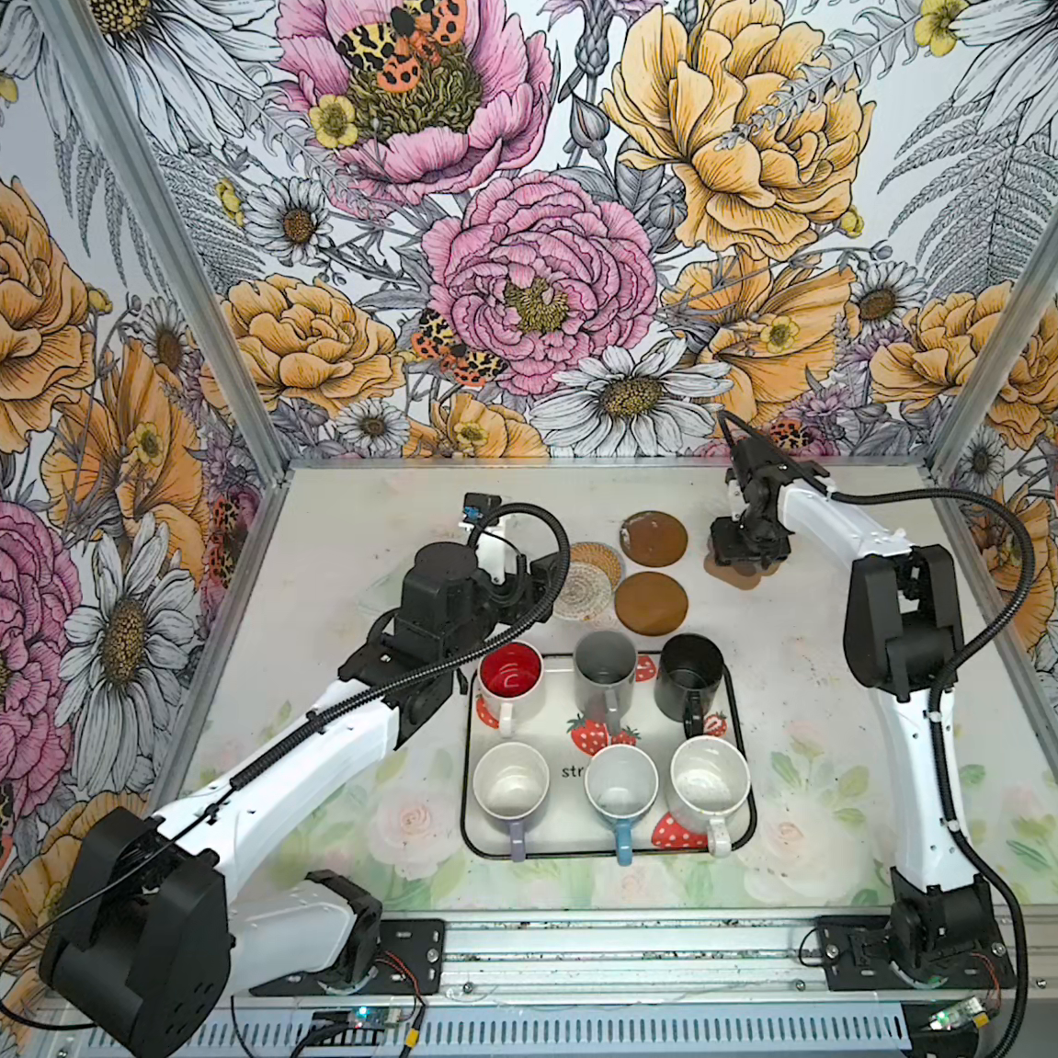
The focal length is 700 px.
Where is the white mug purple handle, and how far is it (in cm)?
(511, 780), 86.6 cm
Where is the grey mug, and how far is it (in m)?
(604, 665), 0.910 m
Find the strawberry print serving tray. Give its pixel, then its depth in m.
(564, 784), 0.878 m
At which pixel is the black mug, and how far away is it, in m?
(689, 673), 0.948 m
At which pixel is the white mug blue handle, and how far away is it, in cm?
(622, 786), 86.5 cm
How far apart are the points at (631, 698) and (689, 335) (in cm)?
56.1
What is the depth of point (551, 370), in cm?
114.3
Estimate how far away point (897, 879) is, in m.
0.697
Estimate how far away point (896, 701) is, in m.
0.654
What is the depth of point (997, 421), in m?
1.139
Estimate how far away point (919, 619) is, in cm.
66.3
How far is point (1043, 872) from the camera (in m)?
0.811
